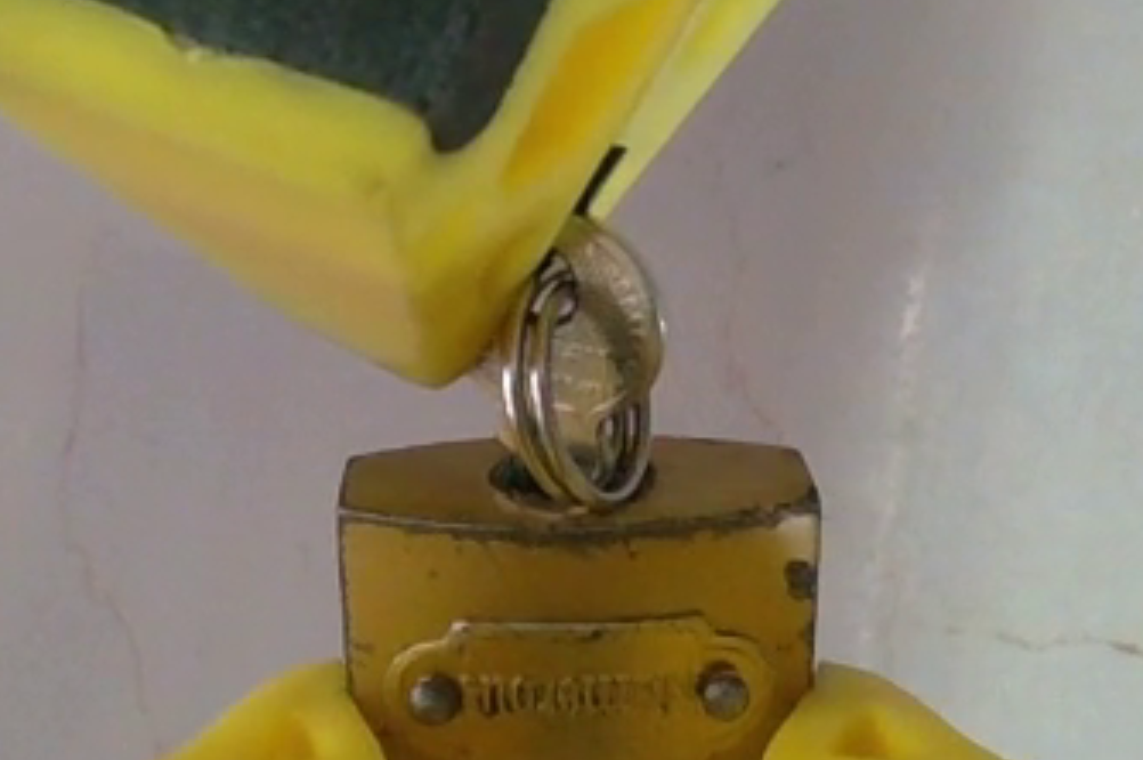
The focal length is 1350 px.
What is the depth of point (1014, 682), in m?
0.186
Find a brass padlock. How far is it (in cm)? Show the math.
Location: (576, 679)
Endpoints: (348, 661), (814, 653)
Apparent span = √((814 − 348)² + (661 − 653)²) = 466 px
Real span ≈ 2.9 cm
Distance from the camera = focal length × real span / apparent span = 1350 × 2.9 / 466 = 8.4 cm
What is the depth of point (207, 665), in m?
0.299
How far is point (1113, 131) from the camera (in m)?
0.199
